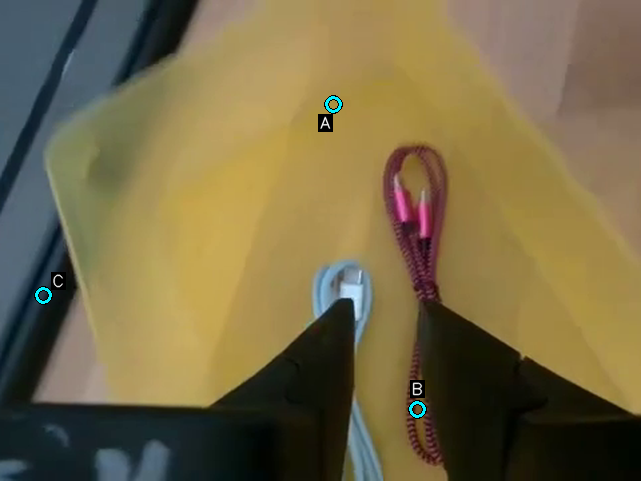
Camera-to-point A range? 24.7 cm.
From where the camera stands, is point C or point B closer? Point B.
